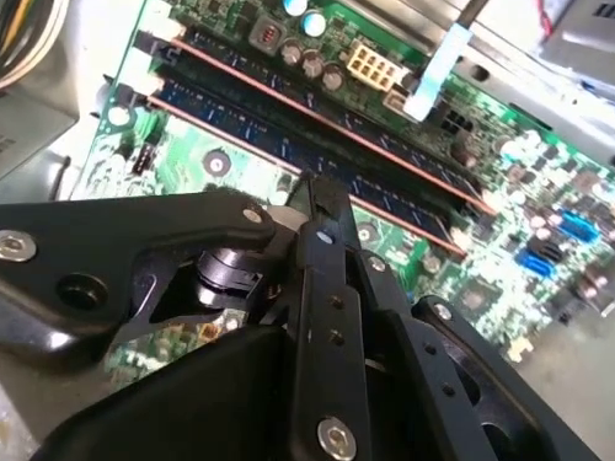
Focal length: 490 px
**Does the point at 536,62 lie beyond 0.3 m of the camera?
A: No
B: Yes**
A: No

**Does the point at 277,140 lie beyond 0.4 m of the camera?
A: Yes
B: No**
B: No

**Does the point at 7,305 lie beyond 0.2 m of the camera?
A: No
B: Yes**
A: No

